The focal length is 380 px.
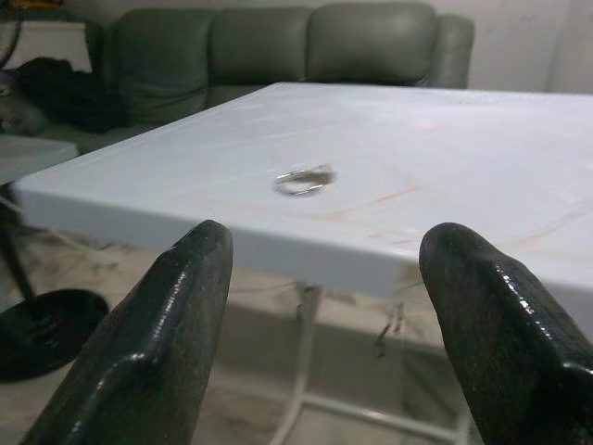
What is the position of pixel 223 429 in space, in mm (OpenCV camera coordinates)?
(-172, 494, 891)

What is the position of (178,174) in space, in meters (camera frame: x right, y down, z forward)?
(-0.119, -0.046, 0.380)

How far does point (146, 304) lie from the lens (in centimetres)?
6.2

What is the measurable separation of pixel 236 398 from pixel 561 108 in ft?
3.182

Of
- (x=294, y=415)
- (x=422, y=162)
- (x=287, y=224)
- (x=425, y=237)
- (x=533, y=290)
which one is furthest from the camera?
(x=294, y=415)

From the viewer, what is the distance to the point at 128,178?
0.371m

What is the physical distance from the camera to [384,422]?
35.29 inches

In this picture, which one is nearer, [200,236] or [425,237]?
[200,236]

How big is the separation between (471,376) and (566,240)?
0.785ft

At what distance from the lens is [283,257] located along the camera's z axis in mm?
282

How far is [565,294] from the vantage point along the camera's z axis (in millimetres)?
228

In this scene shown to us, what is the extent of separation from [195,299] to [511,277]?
0.058 m

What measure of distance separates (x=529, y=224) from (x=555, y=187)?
10.1 cm

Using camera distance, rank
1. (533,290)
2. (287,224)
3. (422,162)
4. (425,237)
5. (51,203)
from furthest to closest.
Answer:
(422,162) → (51,203) → (287,224) → (425,237) → (533,290)

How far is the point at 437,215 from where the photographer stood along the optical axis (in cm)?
29.5

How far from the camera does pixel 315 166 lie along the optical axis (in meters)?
0.398

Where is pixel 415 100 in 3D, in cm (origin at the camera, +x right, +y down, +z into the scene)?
(24.5, -24.6, 77.7)

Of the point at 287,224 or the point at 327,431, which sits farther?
the point at 327,431

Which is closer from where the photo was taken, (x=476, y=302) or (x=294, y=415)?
(x=476, y=302)

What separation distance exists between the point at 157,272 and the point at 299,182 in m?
0.291

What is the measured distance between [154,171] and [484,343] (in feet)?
1.225

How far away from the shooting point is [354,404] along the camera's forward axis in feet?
3.096

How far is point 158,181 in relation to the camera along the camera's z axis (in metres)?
0.364
